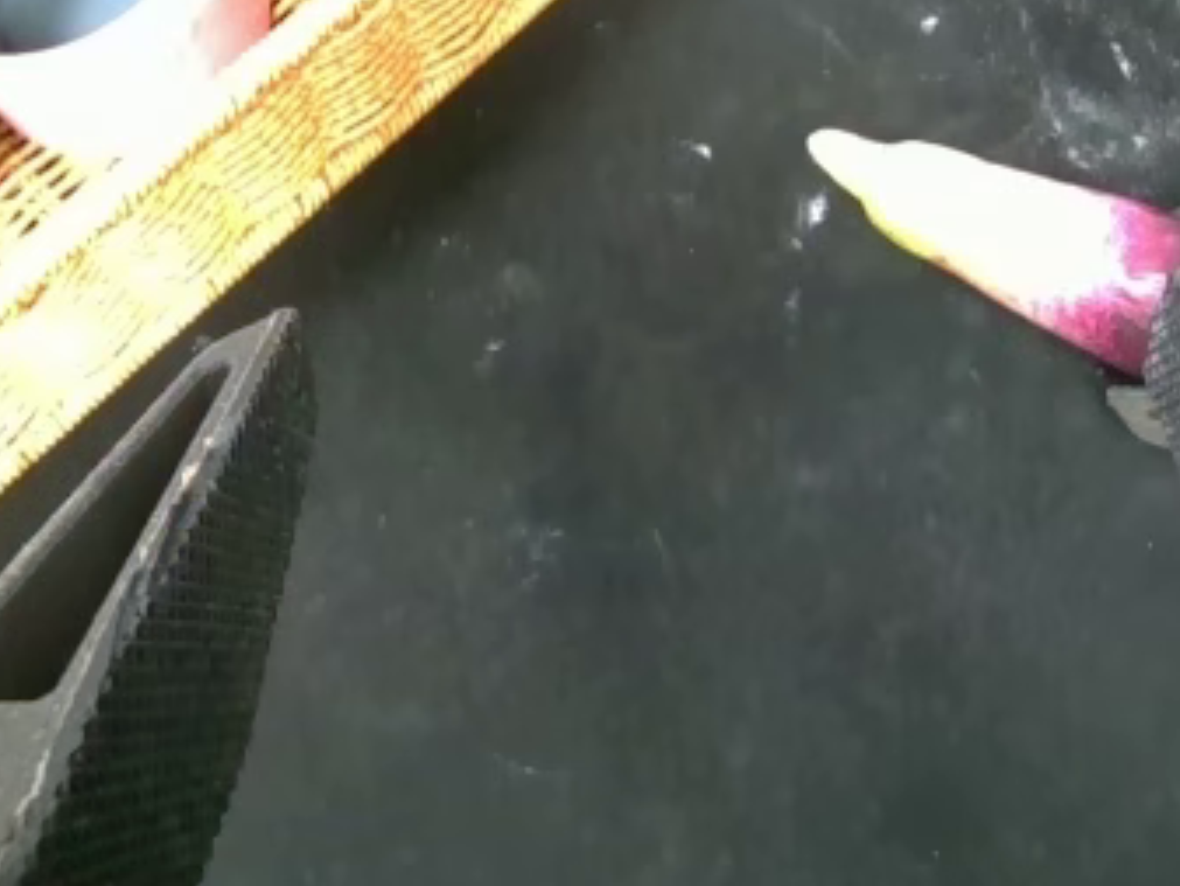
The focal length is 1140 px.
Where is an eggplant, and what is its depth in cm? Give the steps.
Location: (1080, 264)
Edge pixels: (1095, 355), (1137, 203)
Size in the image = √((1137 − 1095)² + (355 − 203)²) = 158 px
True size ≈ 3.9 cm
Depth = focal length × true size ÷ size in the image = 1140 × 3.9 ÷ 158 = 28.1 cm
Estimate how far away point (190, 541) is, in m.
0.084
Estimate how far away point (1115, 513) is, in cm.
29.0
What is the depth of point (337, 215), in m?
0.314
